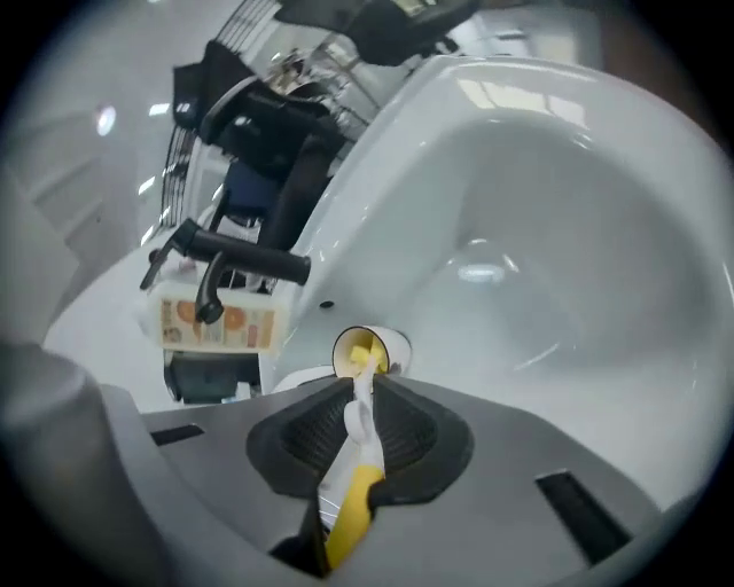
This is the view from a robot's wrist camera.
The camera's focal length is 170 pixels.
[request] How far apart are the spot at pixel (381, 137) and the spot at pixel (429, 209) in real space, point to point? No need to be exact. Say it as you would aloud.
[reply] eleven centimetres
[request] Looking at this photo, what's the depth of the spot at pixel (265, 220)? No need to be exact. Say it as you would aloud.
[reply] seventy-one centimetres
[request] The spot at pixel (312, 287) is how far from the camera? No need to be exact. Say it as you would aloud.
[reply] twenty-three centimetres
